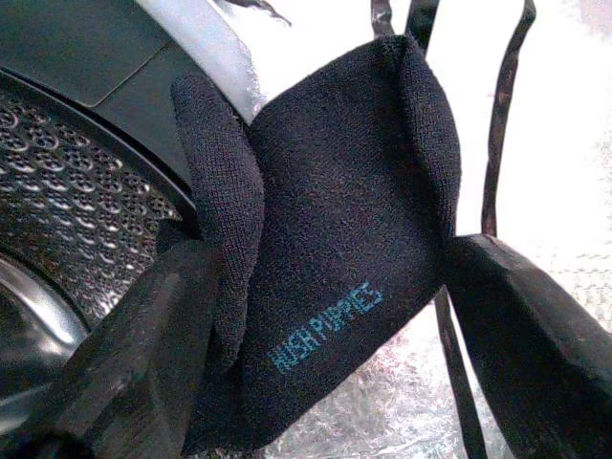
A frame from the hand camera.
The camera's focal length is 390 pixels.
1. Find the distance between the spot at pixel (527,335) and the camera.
Roughly 66 millimetres
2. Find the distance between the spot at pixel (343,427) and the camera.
Roughly 133 millimetres
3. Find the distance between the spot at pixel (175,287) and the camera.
Roughly 73 millimetres
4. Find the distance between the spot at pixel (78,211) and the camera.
Roughly 355 millimetres
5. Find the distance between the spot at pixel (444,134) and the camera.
Roughly 97 millimetres
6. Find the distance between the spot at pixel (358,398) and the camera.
Roughly 133 millimetres
